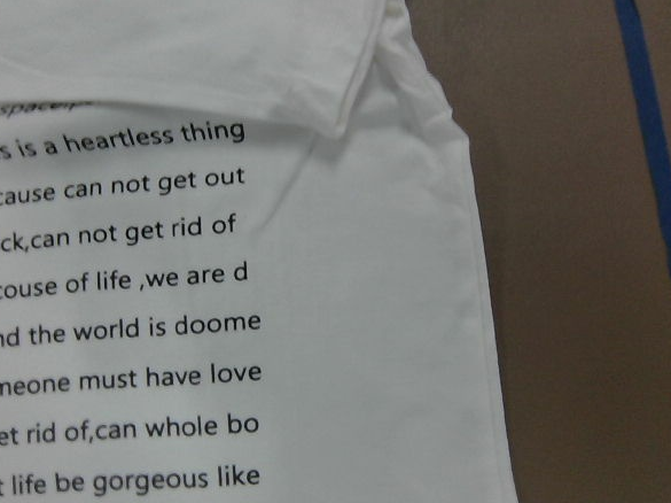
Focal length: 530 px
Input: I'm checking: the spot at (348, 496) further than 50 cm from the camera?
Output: nope
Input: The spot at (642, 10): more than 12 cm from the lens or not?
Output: yep
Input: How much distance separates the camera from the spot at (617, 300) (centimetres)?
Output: 22.9
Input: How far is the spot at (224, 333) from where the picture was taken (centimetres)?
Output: 23.8
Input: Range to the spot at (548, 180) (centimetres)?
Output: 23.5
